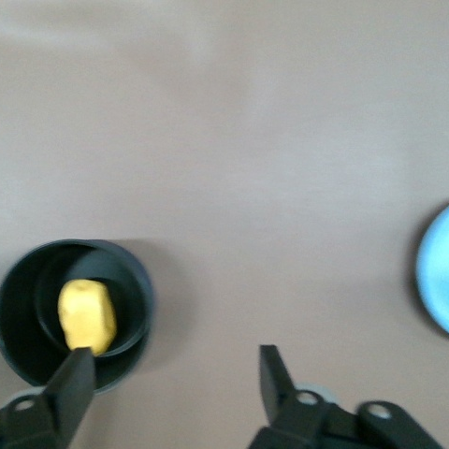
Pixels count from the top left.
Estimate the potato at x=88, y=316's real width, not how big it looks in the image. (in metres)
about 0.063 m
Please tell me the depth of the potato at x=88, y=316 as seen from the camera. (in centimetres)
about 41.4 cm
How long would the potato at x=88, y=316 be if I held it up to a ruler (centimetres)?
about 8.9 cm
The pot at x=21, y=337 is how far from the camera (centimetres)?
about 41.6 cm
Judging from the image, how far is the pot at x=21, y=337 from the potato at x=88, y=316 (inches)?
about 3.3 in
